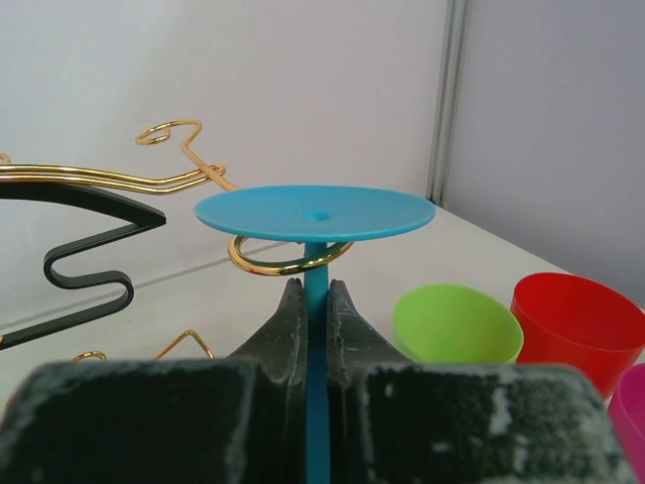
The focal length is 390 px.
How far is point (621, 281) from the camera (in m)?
0.578
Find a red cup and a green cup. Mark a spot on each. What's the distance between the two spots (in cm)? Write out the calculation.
Red cup: pixel (576, 322), depth ≈ 29.8 cm
Green cup: pixel (446, 323), depth ≈ 30.1 cm
Offset across the image ≈ 10.0 cm
Depth offset = 30.1 - 29.8 = 0.3 cm
Total distance = sqrt(offset across the image^2 + depth offset^2) = sqrt(10.0^2 + 0.3^2) = 10.0 cm
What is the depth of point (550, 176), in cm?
63.2
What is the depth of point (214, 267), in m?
0.626
